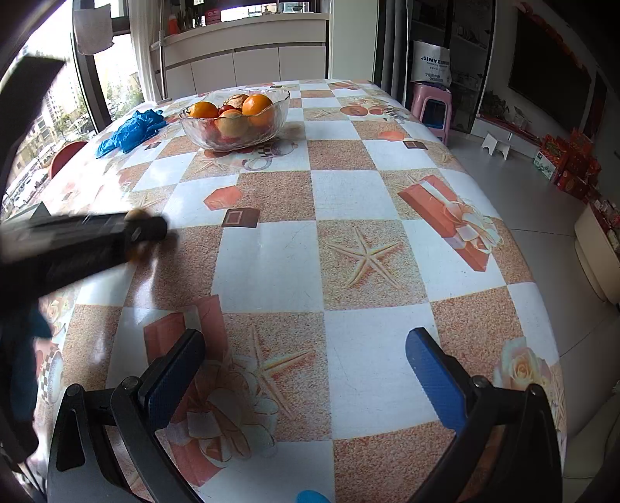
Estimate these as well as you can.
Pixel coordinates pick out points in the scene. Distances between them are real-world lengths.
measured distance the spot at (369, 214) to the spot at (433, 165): 11.0cm
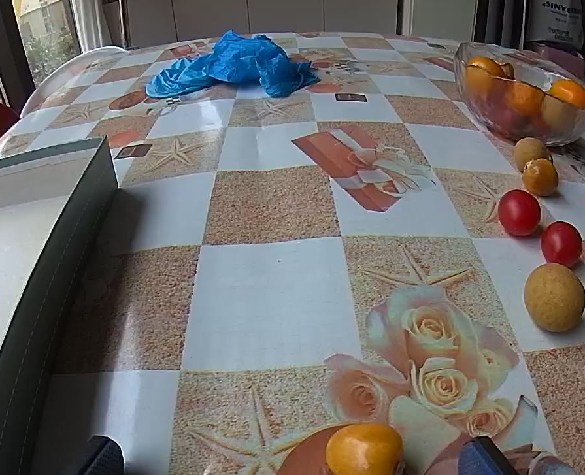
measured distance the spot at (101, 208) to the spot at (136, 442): 13.4cm
